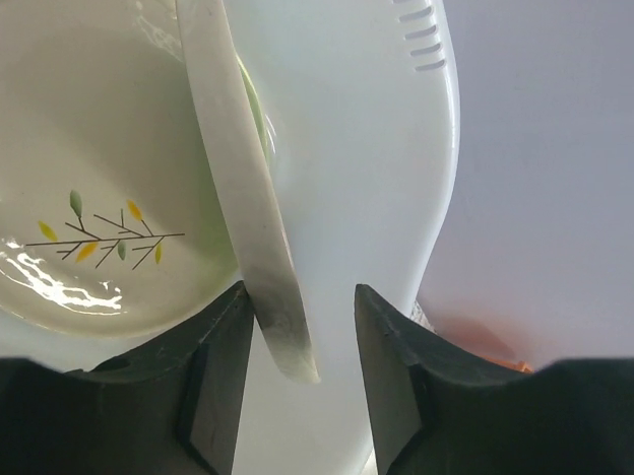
**Question:** Less than 0.13 m from the camera: is that where the plastic bin seen at (376, 148) is? Reply YES or NO.
**Answer:** NO

**Question:** How far is the cream-rimmed plate seen at (102, 158) from where the picture was taken (meters)? Number only.
**Answer:** 0.220

**Question:** 0.43 m: is the leaf-sprig plate seen at (91, 199) farther than that from the camera? Reply YES or NO.
**Answer:** NO

**Question:** I want to know how far the cream-rimmed plate seen at (102, 158) is from the plastic bin seen at (376, 148). (in meters) Number only.
**Answer:** 0.179

**Question:** Say the depth of the point at (366, 45). (in meters) Number only.
**Answer:** 0.240

**Question:** Find the real distance, not the image one, between the leaf-sprig plate seen at (91, 199) and the point at (409, 131). (in meters) Number only.
**Answer:** 0.203

**Question:** The point at (409, 131) — depth (meters)? Number only.
**Answer:** 0.273

